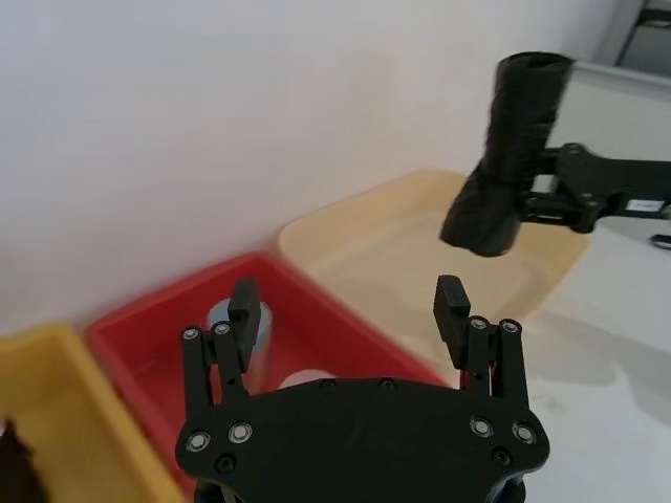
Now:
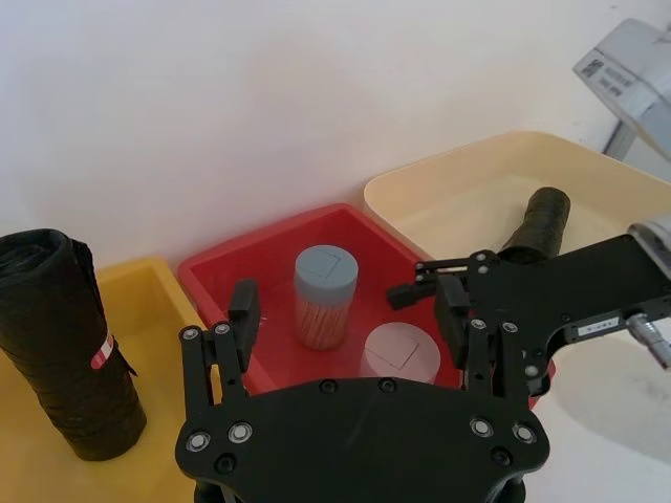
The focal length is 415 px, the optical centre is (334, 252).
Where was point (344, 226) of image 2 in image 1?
[260, 274]
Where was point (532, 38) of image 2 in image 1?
[425, 91]
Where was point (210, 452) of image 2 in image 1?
on the gripper
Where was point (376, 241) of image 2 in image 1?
[291, 288]
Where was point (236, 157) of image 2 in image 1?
[142, 218]
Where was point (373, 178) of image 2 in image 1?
[288, 225]
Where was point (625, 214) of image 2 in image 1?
[521, 242]
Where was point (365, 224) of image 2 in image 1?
[279, 272]
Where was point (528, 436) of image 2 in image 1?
on the gripper
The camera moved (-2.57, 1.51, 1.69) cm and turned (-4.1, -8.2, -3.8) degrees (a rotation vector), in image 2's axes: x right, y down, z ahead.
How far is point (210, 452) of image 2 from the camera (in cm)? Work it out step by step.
Match in image 1: it moves with the camera, so can't triangulate
Estimated depth ≈ 10.4 cm
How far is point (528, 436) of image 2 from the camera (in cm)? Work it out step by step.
Match in image 1: it moves with the camera, so can't triangulate
Estimated depth ≈ 10.6 cm
